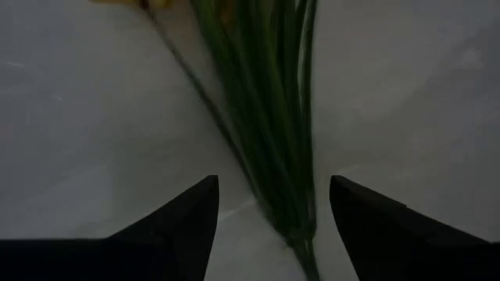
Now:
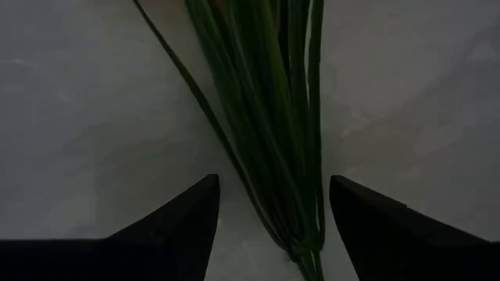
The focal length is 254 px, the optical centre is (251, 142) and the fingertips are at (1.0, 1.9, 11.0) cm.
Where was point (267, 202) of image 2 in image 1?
[269, 198]
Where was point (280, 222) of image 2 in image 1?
[278, 213]
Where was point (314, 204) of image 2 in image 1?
[306, 197]
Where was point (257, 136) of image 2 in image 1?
[263, 142]
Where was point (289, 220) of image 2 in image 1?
[288, 213]
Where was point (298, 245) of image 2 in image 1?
[294, 232]
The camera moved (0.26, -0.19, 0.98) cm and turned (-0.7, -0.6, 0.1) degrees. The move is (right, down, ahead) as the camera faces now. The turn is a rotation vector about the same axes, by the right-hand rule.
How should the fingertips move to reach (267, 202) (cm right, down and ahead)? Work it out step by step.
Match in image 1: (269, 198)
Lens distortion: small
Without the rotation = (269, 198) rotated by (0.7, 0.6, -0.1) degrees = (272, 195)
Parallax in y = 195 - 202 = -7 px, too small to triangulate
Estimated depth ≈ 10.3 cm
Right of the camera = (x - centre x) * depth / focal length = (267 - 251) * 10.3 / 254 = 0.6 cm
Down from the camera = (y - centre y) * depth / focal length = (202 - 142) * 10.3 / 254 = 2.4 cm
From the fingertips = (right, down, depth) - fingertips = (0.6, 2.4, 10.3) - (1.0, 1.9, 11.0) = (-0.4, 0.5, -0.7) cm
Between the fingers? yes
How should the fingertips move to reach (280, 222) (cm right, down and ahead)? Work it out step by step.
Match in image 1: (278, 213)
Lens distortion: small
Without the rotation = (278, 213) rotated by (0.7, 0.6, -0.1) degrees = (281, 210)
Parallax in y = 210 - 222 = -12 px
Pixels from centre = 210 - 142 = 68 px
Depth = (focal length * move down - pixels from centre * move ahead) / parallax = (254 * (-0.19) - 68 * 0.98) / (-12) = (-48.26 - 66.64) / (-12) = -114.9 / (-12) = 9.6 cm
Right of the camera = (x - centre x) * depth / focal length = (280 - 251) * 9.6 / 254 = 1.1 cm
Down from the camera = (y - centre y) * depth / focal length = (222 - 142) * 9.6 / 254 = 3.0 cm
From the fingertips = (right, down, depth) - fingertips = (1.1, 3.0, 9.6) - (1.0, 1.9, 11.0) = (0.1, 1.1, -1.4) cm
Between the fingers? yes
